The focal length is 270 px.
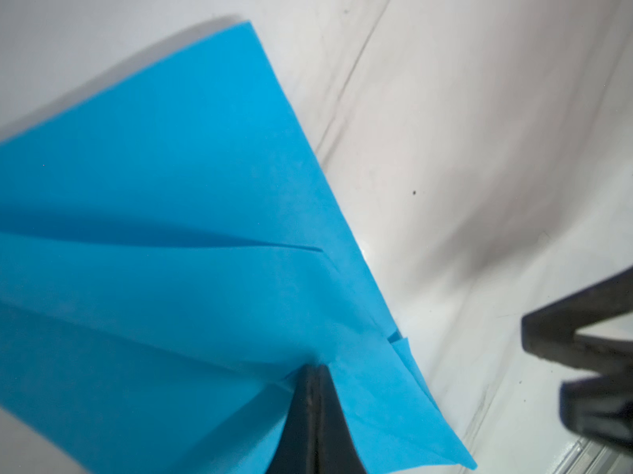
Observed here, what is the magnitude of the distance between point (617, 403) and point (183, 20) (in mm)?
145

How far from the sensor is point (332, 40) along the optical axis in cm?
7.8

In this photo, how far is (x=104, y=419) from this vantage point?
2.86 inches

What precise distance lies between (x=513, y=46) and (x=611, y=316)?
101 mm

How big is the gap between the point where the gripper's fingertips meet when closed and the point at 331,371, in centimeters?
0.8

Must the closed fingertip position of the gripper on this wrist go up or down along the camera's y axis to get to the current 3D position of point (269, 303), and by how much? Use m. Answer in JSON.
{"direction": "up", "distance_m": 0.029}

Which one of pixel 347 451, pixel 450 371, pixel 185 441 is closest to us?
pixel 347 451

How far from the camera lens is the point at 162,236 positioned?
0.069 meters

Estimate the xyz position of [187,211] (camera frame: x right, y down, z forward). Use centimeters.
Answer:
(-3.4, -0.7, 7.0)

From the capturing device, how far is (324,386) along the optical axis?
81mm

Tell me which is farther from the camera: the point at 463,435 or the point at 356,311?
the point at 463,435

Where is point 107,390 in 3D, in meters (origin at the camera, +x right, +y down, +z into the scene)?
(-0.056, 0.038, 0.071)

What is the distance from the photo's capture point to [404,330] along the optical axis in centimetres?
11.3

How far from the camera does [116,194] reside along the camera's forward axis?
63 mm

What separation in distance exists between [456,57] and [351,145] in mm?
54

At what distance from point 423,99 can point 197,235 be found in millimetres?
87

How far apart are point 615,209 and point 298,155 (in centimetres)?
20.8

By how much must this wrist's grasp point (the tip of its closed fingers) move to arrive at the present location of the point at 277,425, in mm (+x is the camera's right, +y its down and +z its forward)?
(-12, 14, 0)

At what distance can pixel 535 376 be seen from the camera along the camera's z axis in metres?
0.163

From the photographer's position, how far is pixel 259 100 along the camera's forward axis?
7.1 centimetres

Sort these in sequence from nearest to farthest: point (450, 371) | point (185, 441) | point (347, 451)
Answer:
point (347, 451) → point (185, 441) → point (450, 371)

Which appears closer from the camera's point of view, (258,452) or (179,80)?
(179,80)

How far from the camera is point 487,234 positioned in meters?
0.122

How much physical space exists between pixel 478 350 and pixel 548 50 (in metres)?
0.134

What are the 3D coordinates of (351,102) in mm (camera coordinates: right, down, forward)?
(11, -40, 84)

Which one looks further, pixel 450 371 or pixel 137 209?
pixel 450 371

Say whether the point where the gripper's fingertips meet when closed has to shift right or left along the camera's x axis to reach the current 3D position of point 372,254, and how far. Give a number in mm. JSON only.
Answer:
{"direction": "right", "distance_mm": 22}
